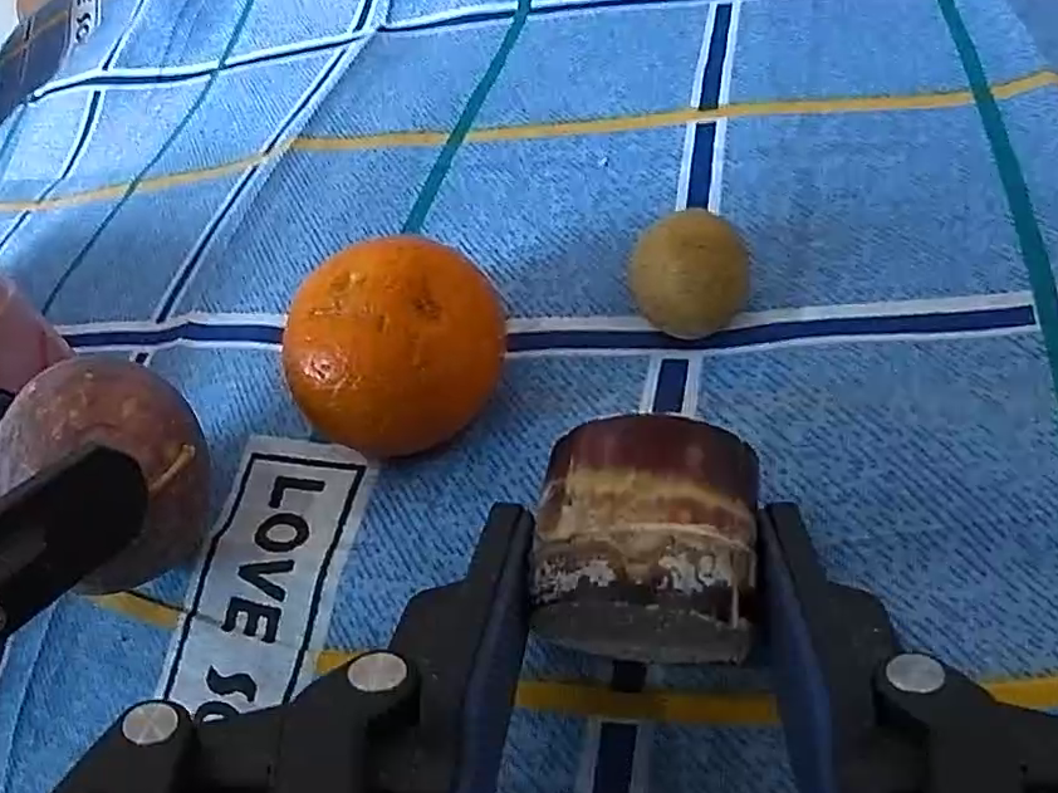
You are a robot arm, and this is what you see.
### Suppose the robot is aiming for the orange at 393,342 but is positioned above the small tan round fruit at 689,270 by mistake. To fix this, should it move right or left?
left

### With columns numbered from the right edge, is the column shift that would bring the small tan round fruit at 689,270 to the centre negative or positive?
positive

